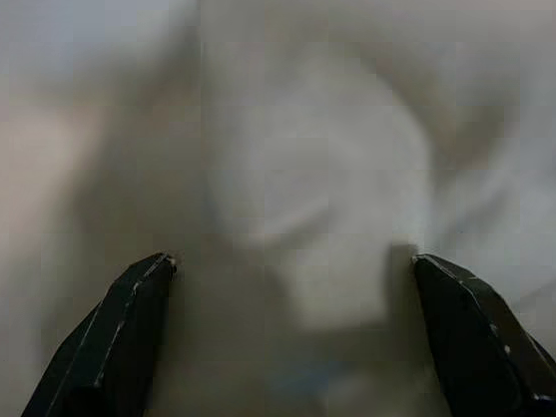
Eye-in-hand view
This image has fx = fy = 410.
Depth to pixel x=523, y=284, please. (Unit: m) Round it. 0.10 metres
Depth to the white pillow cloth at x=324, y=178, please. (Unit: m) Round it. 0.10 metres
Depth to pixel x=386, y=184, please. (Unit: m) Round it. 0.11 metres
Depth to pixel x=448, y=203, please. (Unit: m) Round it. 0.11 metres
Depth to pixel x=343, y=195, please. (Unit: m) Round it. 0.11 metres
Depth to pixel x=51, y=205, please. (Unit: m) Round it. 0.11 metres
